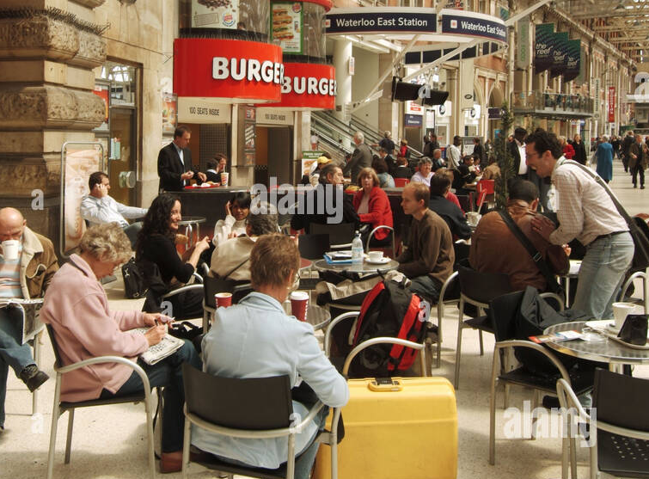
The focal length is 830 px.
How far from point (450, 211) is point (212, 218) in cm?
394

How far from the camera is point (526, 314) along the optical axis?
4745 mm

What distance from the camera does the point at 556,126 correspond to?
5664 cm

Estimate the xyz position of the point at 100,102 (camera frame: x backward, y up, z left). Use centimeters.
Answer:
(-996, 166, 273)

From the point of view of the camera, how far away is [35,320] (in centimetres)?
564

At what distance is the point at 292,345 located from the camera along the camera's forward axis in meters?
3.59

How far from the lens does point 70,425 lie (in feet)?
15.5

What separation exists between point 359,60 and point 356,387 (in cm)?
2390

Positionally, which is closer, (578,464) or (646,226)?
(578,464)

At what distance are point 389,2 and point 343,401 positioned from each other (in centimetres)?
2604

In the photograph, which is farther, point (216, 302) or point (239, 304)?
point (216, 302)

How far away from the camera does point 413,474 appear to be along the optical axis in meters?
4.32

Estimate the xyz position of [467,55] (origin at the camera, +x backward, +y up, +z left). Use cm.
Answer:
(-2654, 587, -455)

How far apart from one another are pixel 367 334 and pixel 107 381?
155 cm

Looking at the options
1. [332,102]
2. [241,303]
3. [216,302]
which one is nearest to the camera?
[241,303]

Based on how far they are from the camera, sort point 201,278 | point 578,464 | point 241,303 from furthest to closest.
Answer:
point 201,278, point 578,464, point 241,303

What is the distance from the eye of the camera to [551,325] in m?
4.71

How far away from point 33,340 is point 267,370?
295 cm

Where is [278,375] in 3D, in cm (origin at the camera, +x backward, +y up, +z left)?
(-350, -58, 20)

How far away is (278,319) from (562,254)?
3.35 meters

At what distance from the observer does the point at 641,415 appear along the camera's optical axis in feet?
11.3

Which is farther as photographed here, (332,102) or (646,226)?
(332,102)

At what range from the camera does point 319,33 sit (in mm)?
18715
